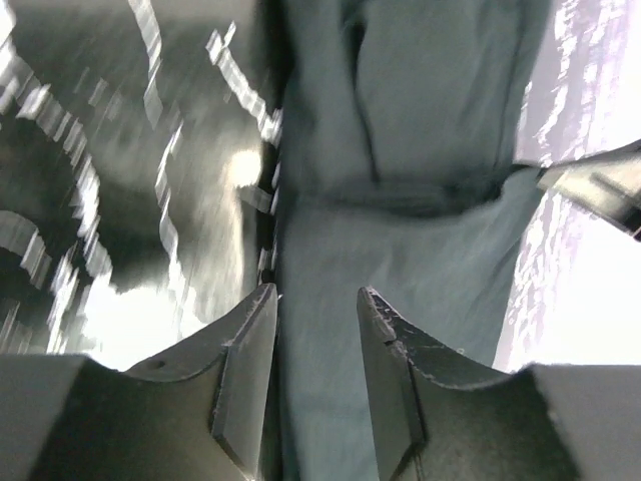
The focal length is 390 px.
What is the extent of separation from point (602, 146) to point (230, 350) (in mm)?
651

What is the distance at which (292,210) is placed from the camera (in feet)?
0.608

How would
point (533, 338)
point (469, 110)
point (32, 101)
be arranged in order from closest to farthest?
1. point (32, 101)
2. point (469, 110)
3. point (533, 338)

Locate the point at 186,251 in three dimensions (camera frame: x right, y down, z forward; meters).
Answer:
(-0.055, 0.003, 0.160)

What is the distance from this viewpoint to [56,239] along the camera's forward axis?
0.128 metres

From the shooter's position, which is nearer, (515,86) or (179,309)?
(179,309)

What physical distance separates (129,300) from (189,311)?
26 mm

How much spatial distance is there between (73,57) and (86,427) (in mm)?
124

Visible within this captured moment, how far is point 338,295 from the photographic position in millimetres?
219

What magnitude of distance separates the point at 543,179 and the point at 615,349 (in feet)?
2.040

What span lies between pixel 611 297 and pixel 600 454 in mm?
835

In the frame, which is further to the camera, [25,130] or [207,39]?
[207,39]

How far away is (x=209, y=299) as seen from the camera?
0.173 m

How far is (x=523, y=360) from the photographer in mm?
536

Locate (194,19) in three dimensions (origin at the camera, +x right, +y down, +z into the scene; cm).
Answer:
(-4.6, -8.1, 14.0)

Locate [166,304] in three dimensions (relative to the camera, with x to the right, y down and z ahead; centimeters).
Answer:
(-6.4, 2.5, 15.9)

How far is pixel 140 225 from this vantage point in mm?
145

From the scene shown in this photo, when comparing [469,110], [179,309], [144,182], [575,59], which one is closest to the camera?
[144,182]

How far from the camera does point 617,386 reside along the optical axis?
0.110ft

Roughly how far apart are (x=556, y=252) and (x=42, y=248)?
564 mm

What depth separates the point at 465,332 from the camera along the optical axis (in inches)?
13.97

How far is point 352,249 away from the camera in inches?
8.53

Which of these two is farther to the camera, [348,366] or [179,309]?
[348,366]
